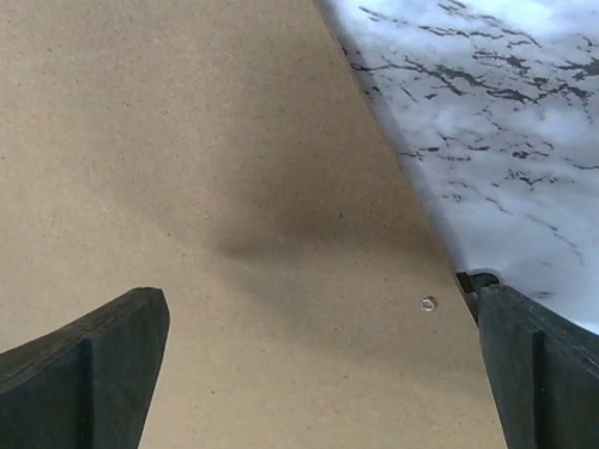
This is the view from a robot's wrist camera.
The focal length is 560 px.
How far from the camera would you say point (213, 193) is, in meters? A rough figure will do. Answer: 0.15 meters
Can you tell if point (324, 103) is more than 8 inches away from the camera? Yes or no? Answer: no
